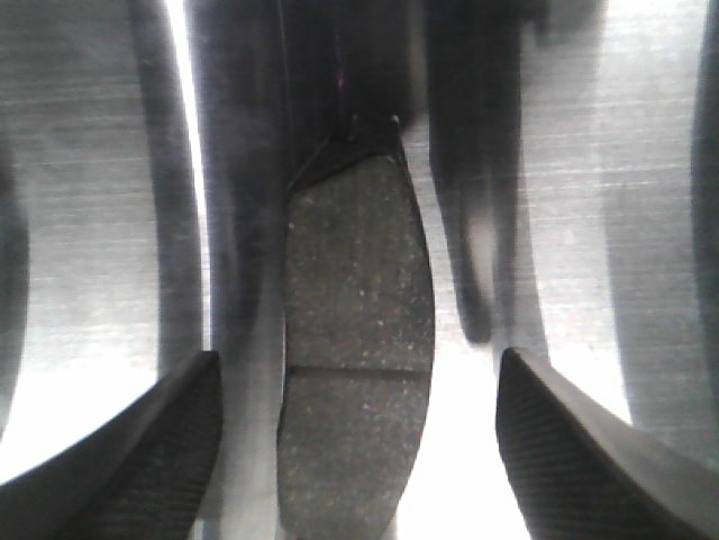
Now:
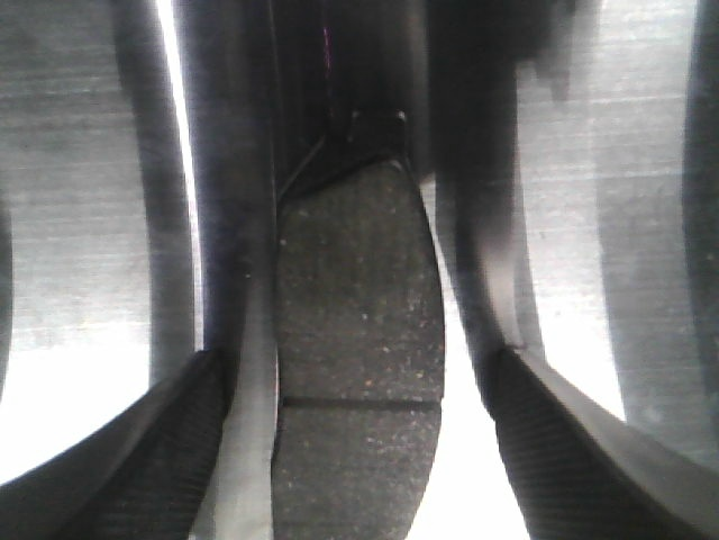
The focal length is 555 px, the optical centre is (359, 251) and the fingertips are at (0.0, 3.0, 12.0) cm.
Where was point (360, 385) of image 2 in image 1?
[358, 355]
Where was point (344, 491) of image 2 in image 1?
[342, 455]
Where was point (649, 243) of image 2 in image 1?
[656, 234]
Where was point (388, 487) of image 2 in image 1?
[382, 452]
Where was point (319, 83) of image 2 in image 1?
[323, 91]
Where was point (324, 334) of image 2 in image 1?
[325, 309]
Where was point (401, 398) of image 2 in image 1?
[394, 368]
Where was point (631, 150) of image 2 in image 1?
[640, 143]
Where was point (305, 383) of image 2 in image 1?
[308, 353]
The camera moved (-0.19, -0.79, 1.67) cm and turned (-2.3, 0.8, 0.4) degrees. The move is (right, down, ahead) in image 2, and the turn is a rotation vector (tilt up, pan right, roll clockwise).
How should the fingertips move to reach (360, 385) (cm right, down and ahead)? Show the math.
In image 1: (358, 355)
Lens distortion: small
Corrected for the turn = (358, 355) rotated by (2.3, -0.8, -0.4) degrees = (351, 332)
Disparity in y = 332 - 385 = -53 px
Pixels from centre = 332 - 251 = 81 px
Depth = (focal length * move down - pixels from centre * move ahead) / disparity = (555 * (-0.79) - 81 * 1.67) / (-53) = (-438.45 - 135.27) / (-53) = -573.72 / (-53) = 10.8 cm
Right of the camera = (x - centre x) * depth / focal length = (360 - 359) * 10.8 / 555 = 0.0 cm
Down from the camera = (y - centre y) * depth / focal length = (385 - 251) * 10.8 / 555 = 2.6 cm
Offset = (right, down, depth) - fingertips = (0.0, 2.6, 10.8) - (0.0, 3.0, 12.0) = (0.0, -0.4, -1.2) cm
Between the fingers? yes
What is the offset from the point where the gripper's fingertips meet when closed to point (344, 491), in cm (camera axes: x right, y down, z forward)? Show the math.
In image 1: (342, 455)
Lens distortion: small
Corrected for the turn = (342, 455) rotated by (2.3, -0.8, -0.4) degrees = (336, 430)
Disparity in y = 430 - 491 = -61 px
Pixels from centre = 430 - 251 = 179 px
Depth = (focal length * move down - pixels from centre * move ahead) / disparity = (555 * (-0.79) - 179 * 1.67) / (-61) = (-438.45 - 298.93) / (-61) = -737.38 / (-61) = 12.1 cm
Right of the camera = (x - centre x) * depth / focal length = (344 - 359) * 12.1 / 555 = -0.3 cm
Down from the camera = (y - centre y) * depth / focal length = (491 - 251) * 12.1 / 555 = 5.2 cm
Offset = (right, down, depth) - fingertips = (-0.3, 5.2, 12.1) - (0.0, 3.0, 12.0) = (-0.3, 2.2, 0.1) cm
Between the fingers? no
